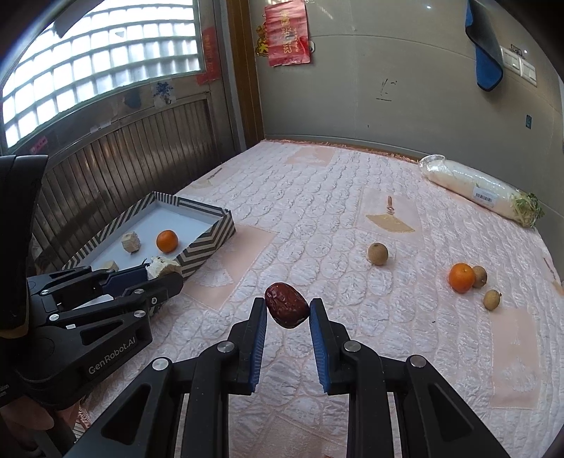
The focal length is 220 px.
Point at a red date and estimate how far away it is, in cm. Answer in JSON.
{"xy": [288, 307], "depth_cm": 11.4}
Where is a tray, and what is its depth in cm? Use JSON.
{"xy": [149, 218], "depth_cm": 35.6}
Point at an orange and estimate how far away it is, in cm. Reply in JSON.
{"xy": [167, 240], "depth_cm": 26.6}
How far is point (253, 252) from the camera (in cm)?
26.7
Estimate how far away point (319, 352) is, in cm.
8.5
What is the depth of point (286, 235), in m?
0.286
